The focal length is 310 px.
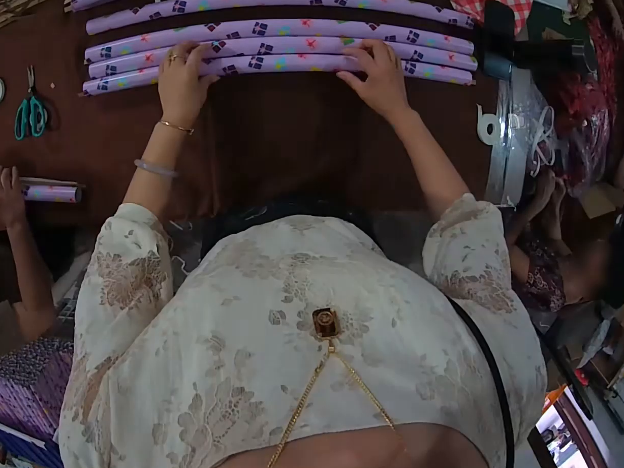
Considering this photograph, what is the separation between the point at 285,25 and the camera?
0.412m

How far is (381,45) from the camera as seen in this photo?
40.9cm

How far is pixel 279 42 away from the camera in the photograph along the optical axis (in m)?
0.422

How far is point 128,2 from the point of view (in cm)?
35.2

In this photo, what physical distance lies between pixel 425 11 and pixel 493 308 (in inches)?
19.40

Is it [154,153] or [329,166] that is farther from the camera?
[329,166]

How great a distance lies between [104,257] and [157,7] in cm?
40.2

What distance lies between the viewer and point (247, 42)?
1.356ft

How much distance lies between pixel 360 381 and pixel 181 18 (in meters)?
0.532

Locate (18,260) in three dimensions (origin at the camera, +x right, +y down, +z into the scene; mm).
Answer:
(-618, 65, 444)

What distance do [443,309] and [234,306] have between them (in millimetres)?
157

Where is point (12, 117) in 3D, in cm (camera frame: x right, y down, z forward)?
(-58.9, -23.7, 37.3)

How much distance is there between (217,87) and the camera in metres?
0.444

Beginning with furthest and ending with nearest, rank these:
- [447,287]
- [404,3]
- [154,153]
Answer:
[404,3] > [154,153] > [447,287]

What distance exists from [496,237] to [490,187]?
0.322 meters

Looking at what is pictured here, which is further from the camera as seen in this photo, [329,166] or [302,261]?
[329,166]

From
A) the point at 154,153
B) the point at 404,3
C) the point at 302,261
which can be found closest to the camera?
the point at 302,261

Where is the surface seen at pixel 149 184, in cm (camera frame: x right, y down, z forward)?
(-20.4, -6.4, 35.3)

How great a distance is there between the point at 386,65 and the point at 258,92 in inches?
8.21

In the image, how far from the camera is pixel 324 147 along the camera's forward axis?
0.519m

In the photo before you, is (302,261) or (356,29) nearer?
(302,261)

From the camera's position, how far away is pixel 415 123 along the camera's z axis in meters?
0.423

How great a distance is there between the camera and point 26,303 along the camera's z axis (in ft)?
1.473
